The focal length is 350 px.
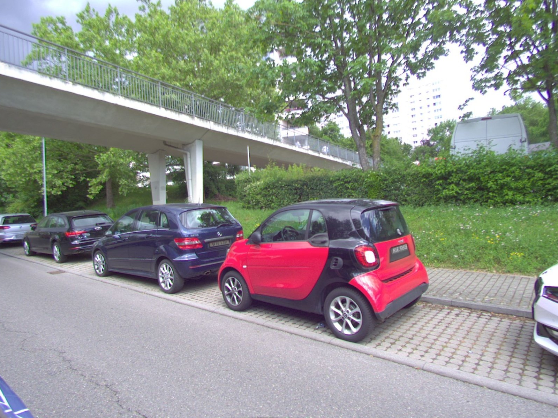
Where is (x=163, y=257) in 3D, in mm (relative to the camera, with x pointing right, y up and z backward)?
(-2193, -890, -6537)

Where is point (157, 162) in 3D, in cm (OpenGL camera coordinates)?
(-691, 260, -1957)

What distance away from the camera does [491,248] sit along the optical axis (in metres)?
6.85

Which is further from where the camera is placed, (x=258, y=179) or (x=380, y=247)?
(x=258, y=179)

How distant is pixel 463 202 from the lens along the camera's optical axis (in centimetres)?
940

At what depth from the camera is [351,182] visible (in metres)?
10.9

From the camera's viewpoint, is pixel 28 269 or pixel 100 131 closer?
pixel 28 269

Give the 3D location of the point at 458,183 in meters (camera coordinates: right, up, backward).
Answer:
(4.78, 0.66, -9.44)

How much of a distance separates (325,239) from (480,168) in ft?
22.6

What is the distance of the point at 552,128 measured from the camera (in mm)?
8846

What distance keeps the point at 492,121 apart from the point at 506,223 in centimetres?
430

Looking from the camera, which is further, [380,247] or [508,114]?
[508,114]

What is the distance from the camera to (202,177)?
18.4m

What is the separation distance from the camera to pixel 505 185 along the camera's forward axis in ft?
29.2

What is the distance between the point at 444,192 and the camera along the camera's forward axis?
960cm

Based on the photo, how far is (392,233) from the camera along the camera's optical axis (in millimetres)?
3933

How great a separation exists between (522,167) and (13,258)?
49.9 ft

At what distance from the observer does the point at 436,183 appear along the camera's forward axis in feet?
31.7

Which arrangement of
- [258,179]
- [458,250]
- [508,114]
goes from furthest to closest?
[258,179], [508,114], [458,250]

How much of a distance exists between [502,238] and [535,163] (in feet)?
9.82

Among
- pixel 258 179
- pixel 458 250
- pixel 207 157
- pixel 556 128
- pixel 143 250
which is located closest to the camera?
pixel 143 250

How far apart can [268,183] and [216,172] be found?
23878 mm

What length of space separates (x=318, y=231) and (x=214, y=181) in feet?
110
